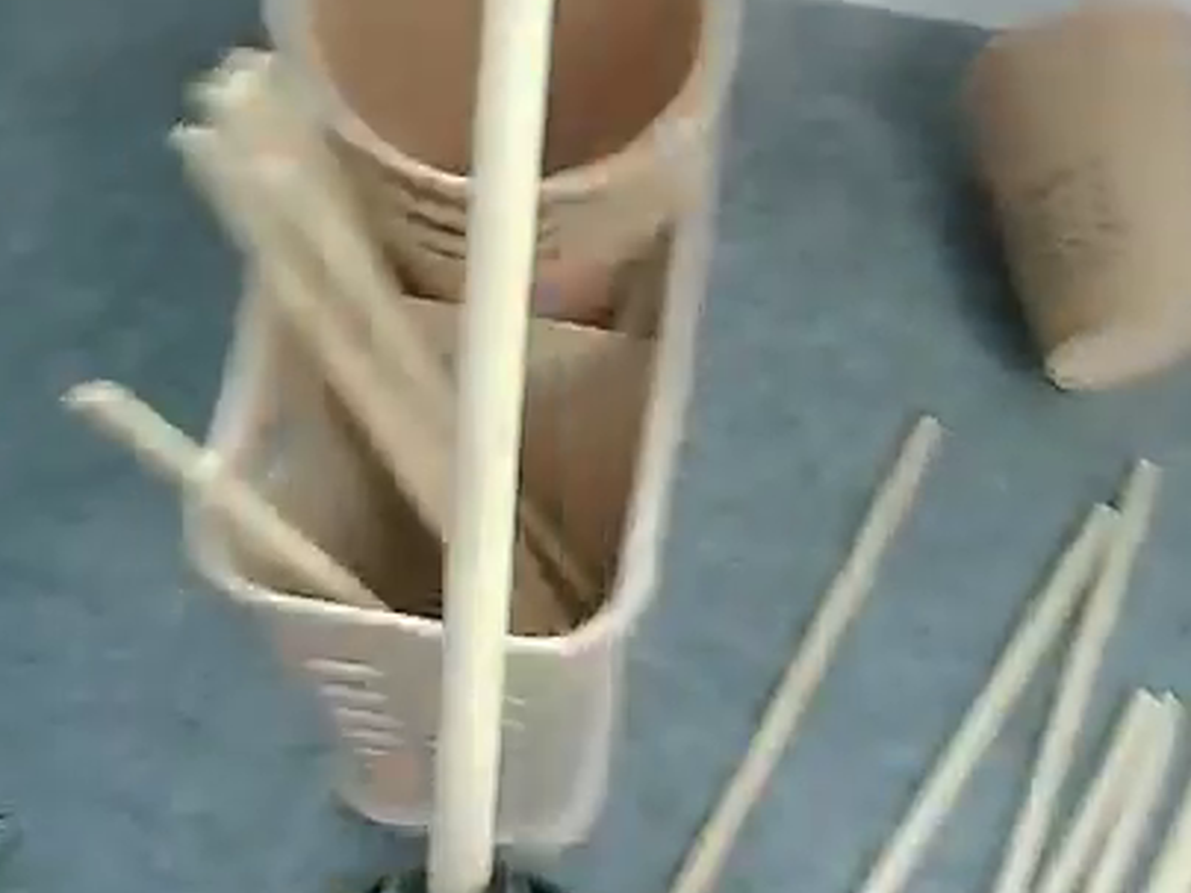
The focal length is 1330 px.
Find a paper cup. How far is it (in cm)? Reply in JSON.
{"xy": [1086, 104], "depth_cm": 37.2}
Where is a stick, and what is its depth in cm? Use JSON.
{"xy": [844, 599], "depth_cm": 38.5}
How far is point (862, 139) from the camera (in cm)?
44.1
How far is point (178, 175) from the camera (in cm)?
44.4
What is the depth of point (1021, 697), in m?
0.37
